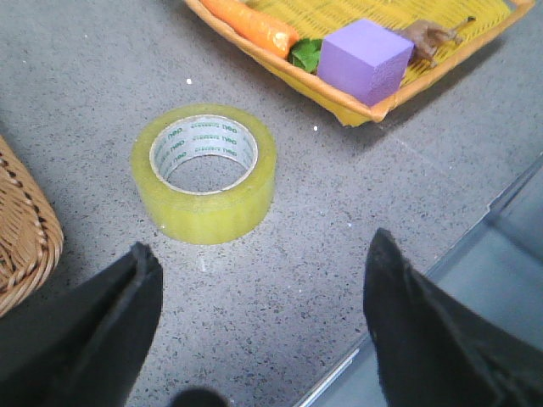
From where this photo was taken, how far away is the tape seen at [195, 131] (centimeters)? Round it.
Around 36cm
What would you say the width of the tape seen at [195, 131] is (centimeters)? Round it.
Around 10cm
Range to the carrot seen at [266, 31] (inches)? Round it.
Around 17in
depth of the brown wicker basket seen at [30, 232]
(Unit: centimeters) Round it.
Around 26cm
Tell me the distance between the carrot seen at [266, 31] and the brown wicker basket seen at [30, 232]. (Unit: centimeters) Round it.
Around 29cm
